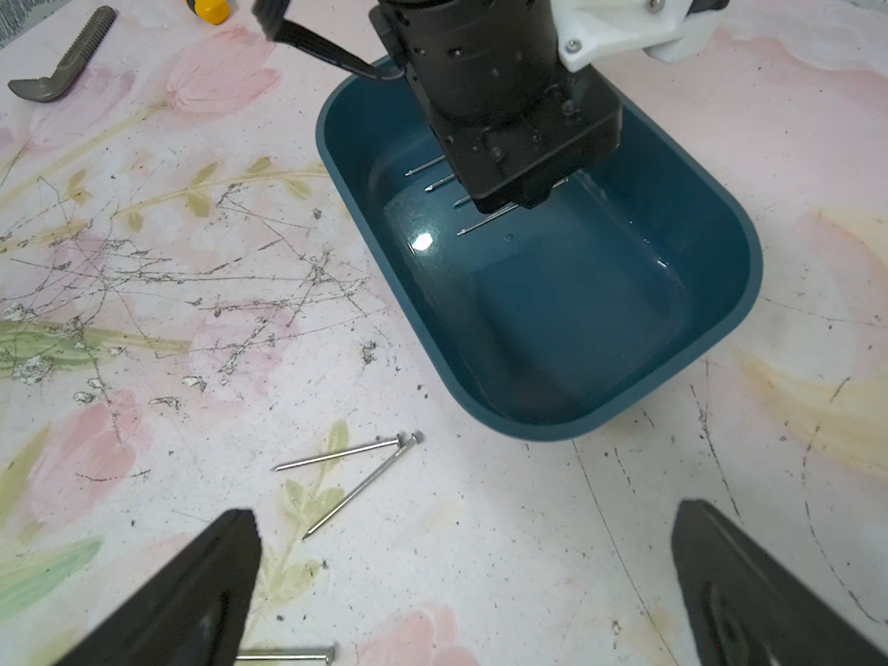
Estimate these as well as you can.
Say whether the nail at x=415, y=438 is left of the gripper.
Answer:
yes
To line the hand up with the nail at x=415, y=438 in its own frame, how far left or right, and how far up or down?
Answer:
2.7cm to the left, then 10.3cm down
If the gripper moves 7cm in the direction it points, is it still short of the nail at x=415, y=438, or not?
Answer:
yes
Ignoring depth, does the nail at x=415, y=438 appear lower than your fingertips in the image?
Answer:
no
